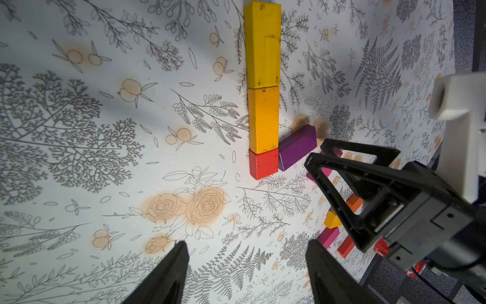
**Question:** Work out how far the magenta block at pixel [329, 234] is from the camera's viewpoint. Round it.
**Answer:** about 34 centimeters

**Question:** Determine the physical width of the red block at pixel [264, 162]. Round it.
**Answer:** about 3 centimeters

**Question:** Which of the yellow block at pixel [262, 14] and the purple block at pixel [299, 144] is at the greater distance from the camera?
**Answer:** the purple block

